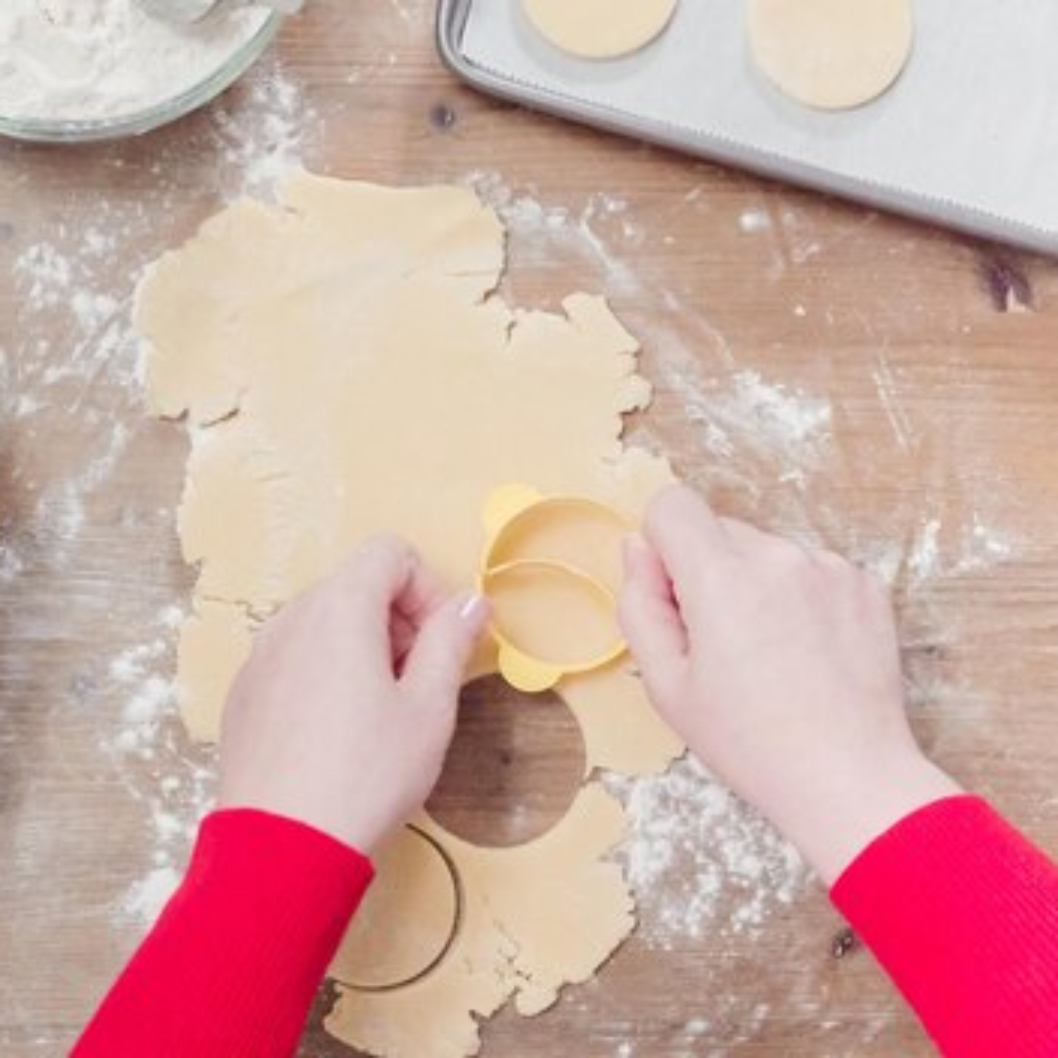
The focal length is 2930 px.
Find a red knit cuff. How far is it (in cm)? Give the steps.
Position in the image: (278, 879)
Opposite edges: (196, 846), (356, 912)
Span in pixels = √((356 - 196)² + (912 - 846)²) = 173 px
True span ≈ 6.7 cm
Distance from the camera = focal length × true span / span in pixels = 2930 × 6.7 / 173 = 113.5 cm
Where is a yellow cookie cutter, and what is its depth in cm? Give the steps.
Position in the image: (551, 566)
Opposite edges: (548, 497), (551, 686)
Span in pixels = √((551 - 548)² + (686 - 497)²) = 189 px
True span ≈ 7.8 cm
Distance from the camera = focal length × true span / span in pixels = 2930 × 7.8 / 189 = 120.9 cm
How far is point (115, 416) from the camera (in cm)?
122.1
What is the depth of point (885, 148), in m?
1.209
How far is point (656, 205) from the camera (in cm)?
122.1
